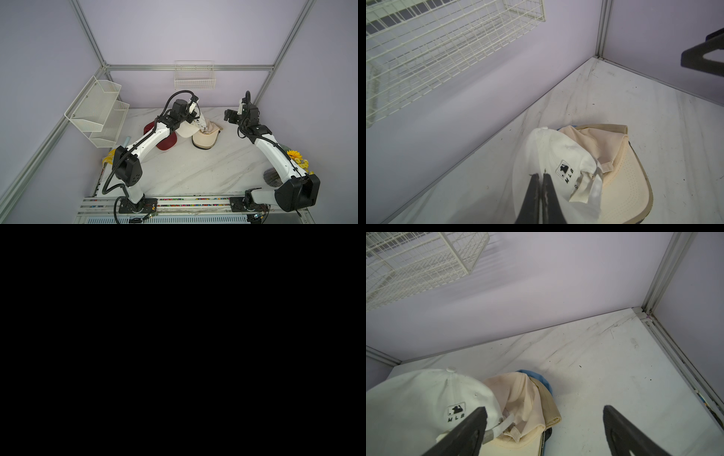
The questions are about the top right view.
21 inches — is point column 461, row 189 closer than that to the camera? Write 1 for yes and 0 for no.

1

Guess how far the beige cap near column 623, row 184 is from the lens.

The beige cap near column 623, row 184 sits 11 inches from the camera.

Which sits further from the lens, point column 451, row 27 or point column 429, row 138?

For point column 429, row 138 versus point column 451, row 27, the deeper object is point column 429, row 138.

